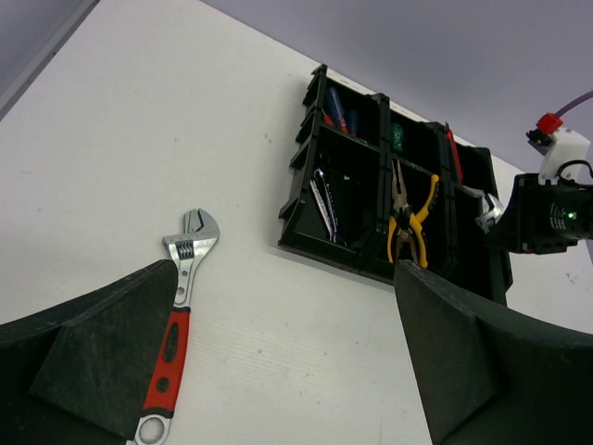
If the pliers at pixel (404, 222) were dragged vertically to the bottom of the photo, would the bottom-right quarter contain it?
yes
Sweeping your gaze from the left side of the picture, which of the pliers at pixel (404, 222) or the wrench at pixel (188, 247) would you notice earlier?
the wrench
